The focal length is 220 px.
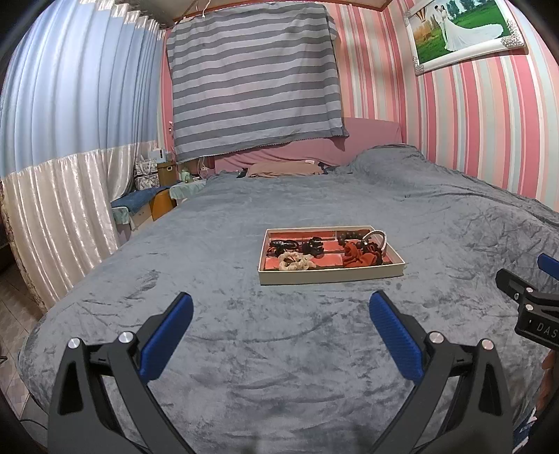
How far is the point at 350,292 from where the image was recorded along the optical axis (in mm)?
404

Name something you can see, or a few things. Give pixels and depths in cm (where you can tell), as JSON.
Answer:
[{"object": "silver bangle", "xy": [379, 237]}, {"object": "shallow beige tray", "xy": [332, 276], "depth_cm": 43.6}, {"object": "cream scrunchie", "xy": [295, 261], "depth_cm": 51.8}, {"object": "red scrunchie", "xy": [360, 256], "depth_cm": 47.1}, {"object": "cluttered side table", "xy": [153, 195], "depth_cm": 183.6}, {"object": "grey velvet bedspread", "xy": [244, 349], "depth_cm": 29.6}]

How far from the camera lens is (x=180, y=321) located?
87 mm

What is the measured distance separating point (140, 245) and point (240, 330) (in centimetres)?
55.2

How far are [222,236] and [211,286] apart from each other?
282 millimetres

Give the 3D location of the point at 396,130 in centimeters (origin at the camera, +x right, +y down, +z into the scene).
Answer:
(126.3, -107.2, 191.4)

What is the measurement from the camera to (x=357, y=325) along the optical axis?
32.3 cm

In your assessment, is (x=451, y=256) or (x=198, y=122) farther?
(x=198, y=122)

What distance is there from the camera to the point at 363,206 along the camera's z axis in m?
0.936

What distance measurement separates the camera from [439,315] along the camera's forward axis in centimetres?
30.6

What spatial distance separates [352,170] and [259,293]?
1.640 metres

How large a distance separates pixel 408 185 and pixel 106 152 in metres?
2.322

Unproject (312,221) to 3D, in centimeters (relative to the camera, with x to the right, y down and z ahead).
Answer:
(11.7, -2.8, 78.6)

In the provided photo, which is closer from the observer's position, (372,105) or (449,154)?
(449,154)

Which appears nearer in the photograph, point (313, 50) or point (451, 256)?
point (451, 256)

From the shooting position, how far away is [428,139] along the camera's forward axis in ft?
4.873

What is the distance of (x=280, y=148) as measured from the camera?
2011 mm

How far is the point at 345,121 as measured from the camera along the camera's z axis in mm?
1945
